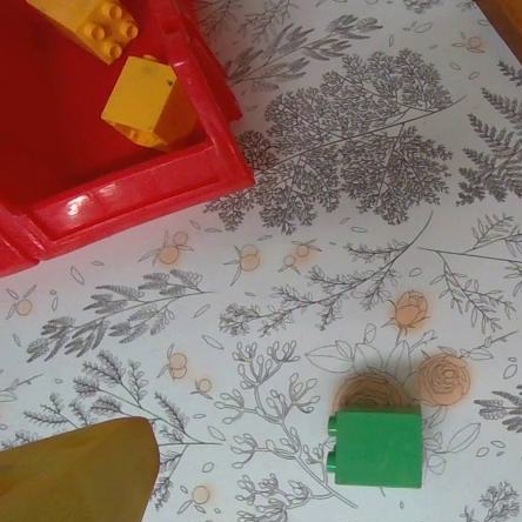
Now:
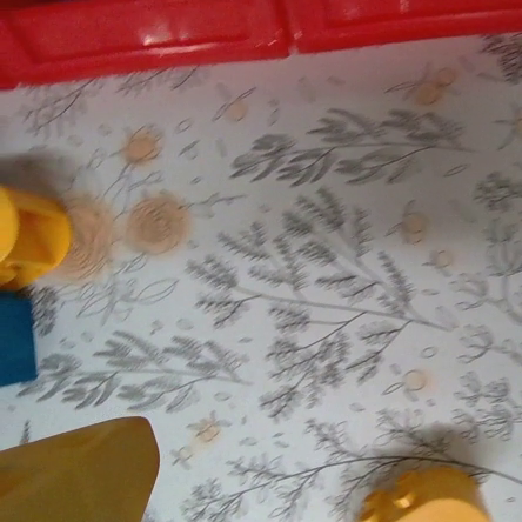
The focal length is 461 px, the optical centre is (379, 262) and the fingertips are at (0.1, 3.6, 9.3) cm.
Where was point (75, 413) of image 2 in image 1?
out of view
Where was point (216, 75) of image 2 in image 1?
[4, 282]
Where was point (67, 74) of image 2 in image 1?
out of view
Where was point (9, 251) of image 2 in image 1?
out of view
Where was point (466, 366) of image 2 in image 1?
[239, 471]
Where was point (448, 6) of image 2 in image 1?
[139, 201]
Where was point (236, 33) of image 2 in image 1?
out of view
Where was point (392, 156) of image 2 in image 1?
[151, 312]
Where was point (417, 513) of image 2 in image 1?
out of view
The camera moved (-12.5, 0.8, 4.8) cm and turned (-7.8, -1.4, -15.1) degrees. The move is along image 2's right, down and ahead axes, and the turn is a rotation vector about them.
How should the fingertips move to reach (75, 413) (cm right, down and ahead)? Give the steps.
In image 1: out of view, so can't triangulate
Depth by eye ≈ 21.0 cm
Right of the camera ≈ -14.1 cm
Down from the camera ≈ 7.0 cm
Offset = (right, down, depth) - fingertips = (-14.1, 7.0, 21.0) - (0.1, 3.6, 9.3) = (-14.2, 3.4, 11.7) cm
Between the fingers? no
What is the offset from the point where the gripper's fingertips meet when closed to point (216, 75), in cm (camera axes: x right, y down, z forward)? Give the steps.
In image 1: (4, 282)
Lens distortion: small
With the camera's turn undone = (4, 282) rotated by (7.8, 1.4, 15.1) degrees = (32, 123)
Disparity in x = 32 - 216 = -184 px
Pixels from centre = 32 - 379 = -347 px
Depth = (focal length · move right - pixels from centre · move ahead) / disparity = (461 · (-12.5) - (-347) · 4.8) / (-184) = (-5762.5 - (-1665.6)) / (-184) = -4096.9 / (-184) = 22.3 cm
Right of the camera = (x - centre x) · depth / focal length = (216 - 379) · 22.3 / 461 = -7.9 cm
Down from the camera = (y - centre y) · depth / focal length = (75 - 262) · 22.3 / 461 = -9.0 cm
Offset = (right, down, depth) - fingertips = (-7.9, -9.0, 22.3) - (0.1, 3.6, 9.3) = (-8.0, -12.6, 13.0) cm
Between the fingers? no
